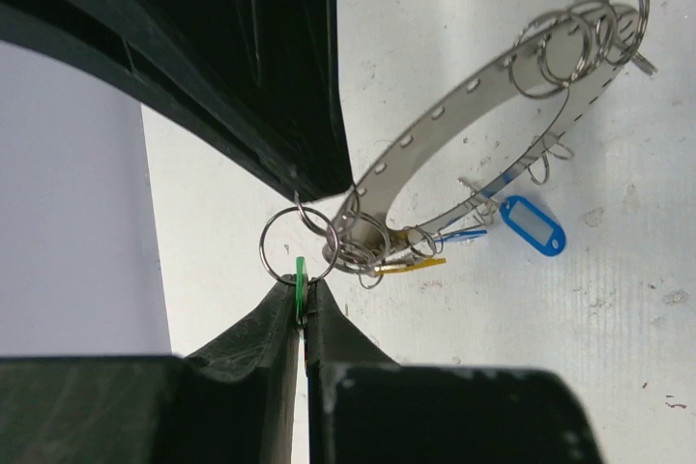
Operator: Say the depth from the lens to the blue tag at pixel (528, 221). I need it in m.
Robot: 0.274 m
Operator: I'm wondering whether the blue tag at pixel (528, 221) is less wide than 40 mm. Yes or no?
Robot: yes
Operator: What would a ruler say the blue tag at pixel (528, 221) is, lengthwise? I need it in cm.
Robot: 4.5 cm
